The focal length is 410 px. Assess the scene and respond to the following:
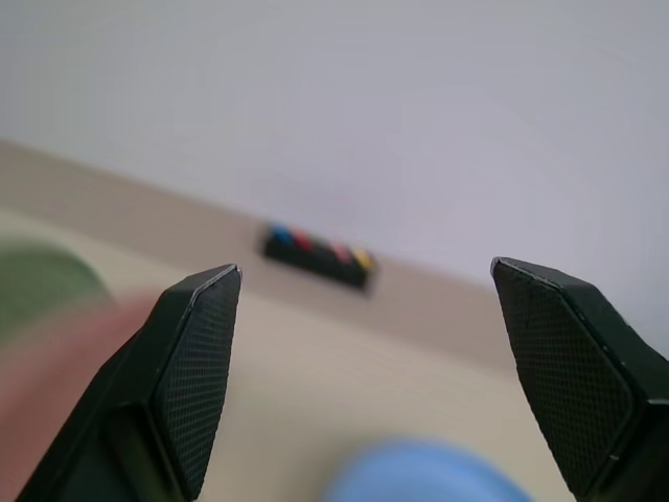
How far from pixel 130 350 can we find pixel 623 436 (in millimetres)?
76

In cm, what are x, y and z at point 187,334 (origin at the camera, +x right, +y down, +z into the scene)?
(-2.3, 1.4, 6.8)

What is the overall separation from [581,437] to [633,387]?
1.6 cm

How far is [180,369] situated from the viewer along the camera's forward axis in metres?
0.07

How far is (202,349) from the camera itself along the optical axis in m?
0.08

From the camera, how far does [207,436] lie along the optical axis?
3.07 inches

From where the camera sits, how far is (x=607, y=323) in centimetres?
6.7

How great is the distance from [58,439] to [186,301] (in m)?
0.03

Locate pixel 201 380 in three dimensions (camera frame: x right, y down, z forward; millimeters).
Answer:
(-24, 24, 76)

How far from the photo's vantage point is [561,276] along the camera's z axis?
0.266 feet

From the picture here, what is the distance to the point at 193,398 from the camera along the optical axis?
0.07 m

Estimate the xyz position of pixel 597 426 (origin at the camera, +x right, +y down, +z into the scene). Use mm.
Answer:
(43, 28, 65)

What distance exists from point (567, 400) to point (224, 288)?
7.1 cm

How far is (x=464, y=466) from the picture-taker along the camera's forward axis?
0.34 metres

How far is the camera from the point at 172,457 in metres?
0.06

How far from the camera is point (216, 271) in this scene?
0.10 m
